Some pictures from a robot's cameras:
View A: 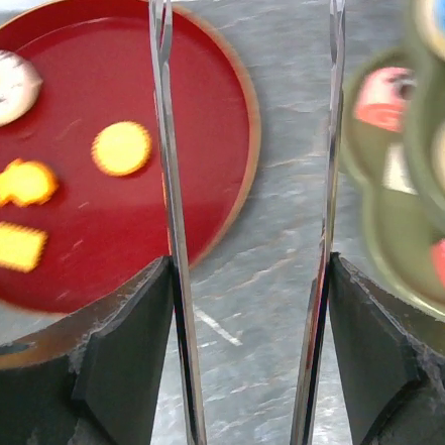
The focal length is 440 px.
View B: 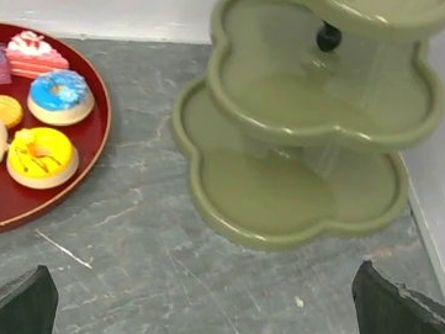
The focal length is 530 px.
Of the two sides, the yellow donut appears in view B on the left.
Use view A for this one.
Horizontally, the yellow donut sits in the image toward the left.
